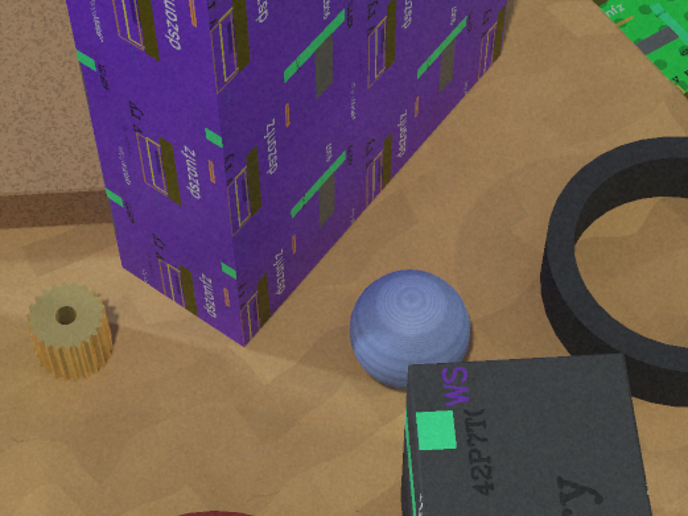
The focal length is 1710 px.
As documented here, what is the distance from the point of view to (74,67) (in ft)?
2.048

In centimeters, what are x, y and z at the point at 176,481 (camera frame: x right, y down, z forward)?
(-5.5, 7.3, 55.9)

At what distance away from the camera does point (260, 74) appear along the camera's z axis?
0.483 m

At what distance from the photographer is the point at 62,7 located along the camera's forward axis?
64.0 centimetres

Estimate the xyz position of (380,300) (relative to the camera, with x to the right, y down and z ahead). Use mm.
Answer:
(12, 14, 553)

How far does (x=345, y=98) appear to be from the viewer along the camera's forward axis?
1.789ft

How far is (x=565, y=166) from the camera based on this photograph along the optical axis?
0.626 m

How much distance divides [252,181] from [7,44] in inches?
6.26

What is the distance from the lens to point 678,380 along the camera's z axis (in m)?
0.559

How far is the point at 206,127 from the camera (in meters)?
0.484

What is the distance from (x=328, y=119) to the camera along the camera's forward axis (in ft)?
1.780

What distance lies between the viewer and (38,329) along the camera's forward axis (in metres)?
0.565

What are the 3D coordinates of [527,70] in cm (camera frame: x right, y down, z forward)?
(6.9, -7.1, 65.0)

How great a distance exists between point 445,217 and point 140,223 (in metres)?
0.115
